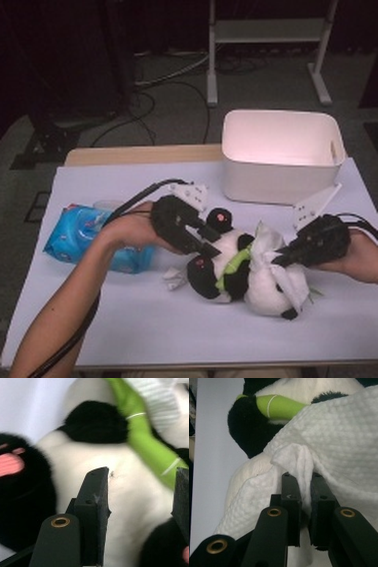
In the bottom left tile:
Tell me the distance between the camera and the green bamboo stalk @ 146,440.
0.152 m

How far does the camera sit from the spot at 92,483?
0.088 m

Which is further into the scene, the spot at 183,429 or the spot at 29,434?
The spot at 29,434

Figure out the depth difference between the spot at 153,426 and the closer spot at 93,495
0.086 m

